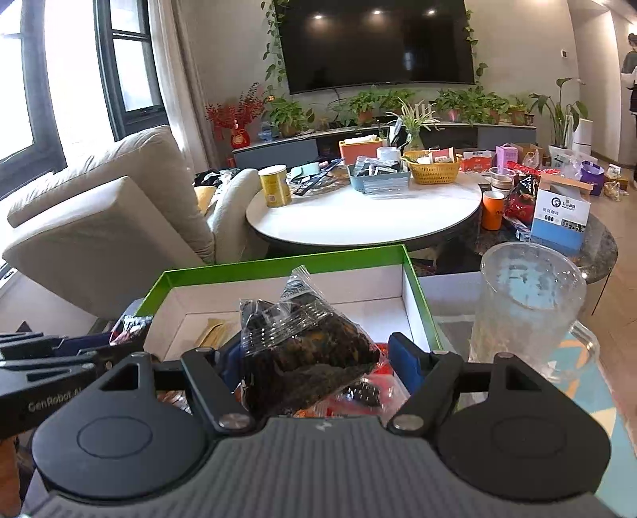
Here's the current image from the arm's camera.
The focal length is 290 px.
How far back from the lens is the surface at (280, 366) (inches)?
around 4.4 in
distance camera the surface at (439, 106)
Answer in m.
around 2.009 m
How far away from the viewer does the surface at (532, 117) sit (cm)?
around 185.0 cm
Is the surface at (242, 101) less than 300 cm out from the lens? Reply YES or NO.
YES
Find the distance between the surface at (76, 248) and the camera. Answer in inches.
around 18.1 in
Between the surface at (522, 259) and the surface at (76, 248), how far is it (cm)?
around 71.1 cm
